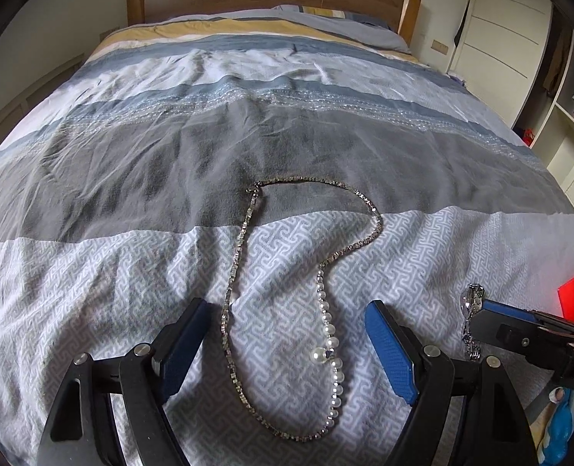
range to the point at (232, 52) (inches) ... 17.0
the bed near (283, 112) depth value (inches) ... 8.4
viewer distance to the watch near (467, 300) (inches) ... 4.4
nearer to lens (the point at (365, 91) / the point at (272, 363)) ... point at (272, 363)
